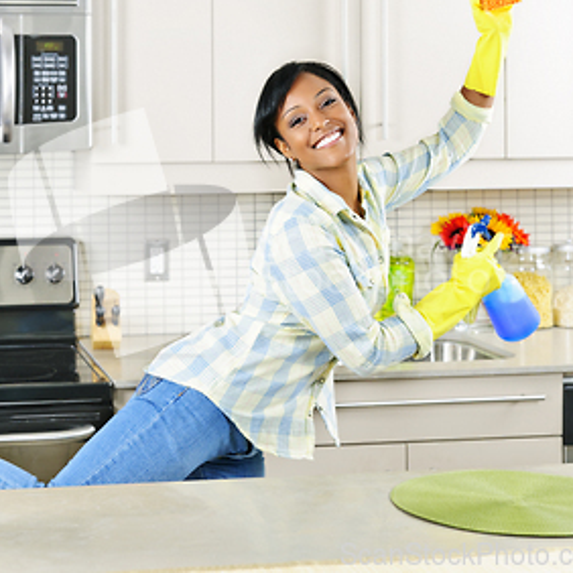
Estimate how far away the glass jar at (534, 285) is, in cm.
299.7
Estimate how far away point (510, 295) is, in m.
1.61
